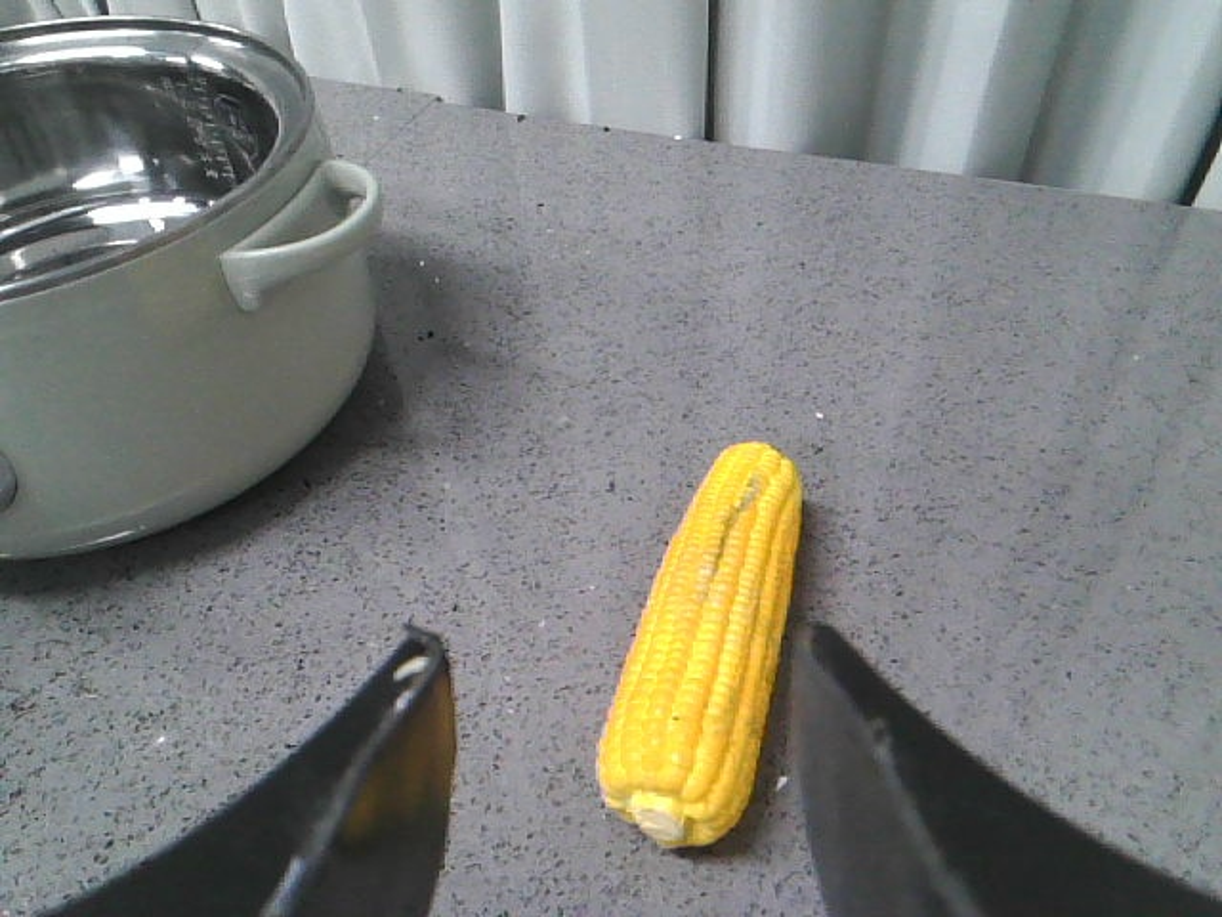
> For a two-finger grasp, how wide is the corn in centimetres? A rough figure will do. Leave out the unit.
5
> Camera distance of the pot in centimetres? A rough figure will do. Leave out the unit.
33
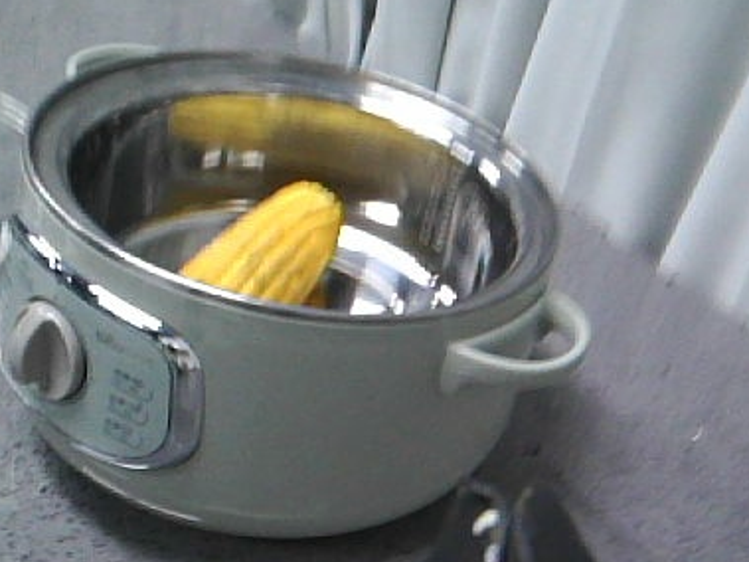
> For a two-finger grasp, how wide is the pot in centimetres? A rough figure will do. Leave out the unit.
23
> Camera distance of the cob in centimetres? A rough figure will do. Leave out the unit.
45
